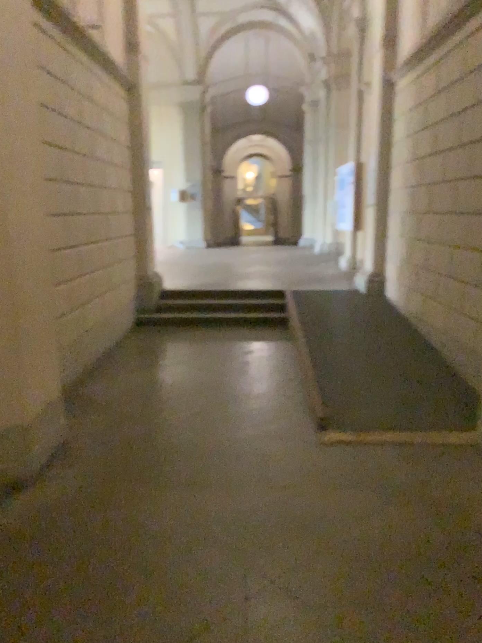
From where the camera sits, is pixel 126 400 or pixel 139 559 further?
pixel 126 400

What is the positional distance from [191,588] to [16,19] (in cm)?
300

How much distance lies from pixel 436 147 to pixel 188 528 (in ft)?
12.9

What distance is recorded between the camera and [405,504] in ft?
9.30

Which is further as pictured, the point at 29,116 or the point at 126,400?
the point at 126,400

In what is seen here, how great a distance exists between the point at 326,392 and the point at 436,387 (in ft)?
2.91

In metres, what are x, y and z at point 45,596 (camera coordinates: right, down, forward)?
(-0.77, 1.09, 2.17)

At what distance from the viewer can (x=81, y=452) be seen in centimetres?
348

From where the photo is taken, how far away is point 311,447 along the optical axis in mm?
3539

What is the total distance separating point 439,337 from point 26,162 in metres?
3.65

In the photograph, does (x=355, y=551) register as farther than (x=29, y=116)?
No

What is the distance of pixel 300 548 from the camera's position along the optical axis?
2480 mm

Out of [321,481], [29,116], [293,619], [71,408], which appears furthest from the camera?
[71,408]

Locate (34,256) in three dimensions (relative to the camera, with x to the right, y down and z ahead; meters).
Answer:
(-1.24, -0.39, 3.27)

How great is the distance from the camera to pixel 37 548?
2.47 meters

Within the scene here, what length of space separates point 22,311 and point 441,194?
357 cm

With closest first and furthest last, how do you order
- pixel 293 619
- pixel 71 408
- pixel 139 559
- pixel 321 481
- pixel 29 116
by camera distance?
pixel 293 619 → pixel 139 559 → pixel 321 481 → pixel 29 116 → pixel 71 408

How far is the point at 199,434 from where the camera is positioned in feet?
12.3

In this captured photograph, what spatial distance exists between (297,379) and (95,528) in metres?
2.59

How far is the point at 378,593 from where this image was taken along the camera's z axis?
86.0 inches

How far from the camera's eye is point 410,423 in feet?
12.6

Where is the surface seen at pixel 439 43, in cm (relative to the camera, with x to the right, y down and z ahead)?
(176, -248, 483)

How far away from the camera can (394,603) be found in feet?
6.98
